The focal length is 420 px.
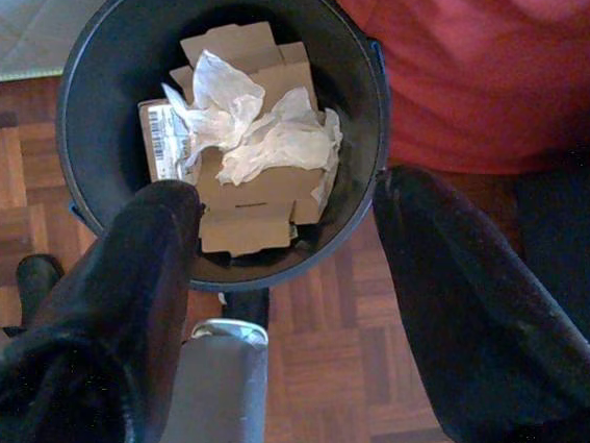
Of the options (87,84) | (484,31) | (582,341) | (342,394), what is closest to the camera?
(582,341)

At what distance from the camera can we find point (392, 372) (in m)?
0.679

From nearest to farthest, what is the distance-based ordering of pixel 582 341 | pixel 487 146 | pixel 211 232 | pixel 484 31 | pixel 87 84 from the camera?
pixel 582 341 < pixel 484 31 < pixel 87 84 < pixel 211 232 < pixel 487 146

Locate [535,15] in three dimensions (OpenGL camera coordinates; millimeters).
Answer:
(169, 145, -295)

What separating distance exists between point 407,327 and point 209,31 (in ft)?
1.414

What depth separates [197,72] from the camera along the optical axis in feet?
1.566

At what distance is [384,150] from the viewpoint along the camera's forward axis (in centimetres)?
39.2

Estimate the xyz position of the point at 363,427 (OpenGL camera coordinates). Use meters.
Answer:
(0.111, -0.337, -0.683)

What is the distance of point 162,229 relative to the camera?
0.234ft

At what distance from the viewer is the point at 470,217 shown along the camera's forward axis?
0.071 m

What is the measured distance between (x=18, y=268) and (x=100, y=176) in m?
0.351

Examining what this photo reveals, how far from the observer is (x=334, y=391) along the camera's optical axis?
678mm

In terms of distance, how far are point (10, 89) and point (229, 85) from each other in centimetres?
40.2

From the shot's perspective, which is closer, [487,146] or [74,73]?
[74,73]

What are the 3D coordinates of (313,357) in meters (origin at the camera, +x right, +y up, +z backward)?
(0.028, -0.219, -0.674)

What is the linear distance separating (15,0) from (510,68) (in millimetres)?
500

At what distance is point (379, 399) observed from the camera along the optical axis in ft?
2.234

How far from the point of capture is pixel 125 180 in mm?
463

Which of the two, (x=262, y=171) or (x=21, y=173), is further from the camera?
(x=21, y=173)

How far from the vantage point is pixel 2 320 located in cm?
65.7

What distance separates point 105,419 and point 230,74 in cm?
46.8

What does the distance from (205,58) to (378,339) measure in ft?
1.605

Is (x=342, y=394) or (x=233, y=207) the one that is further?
(x=342, y=394)
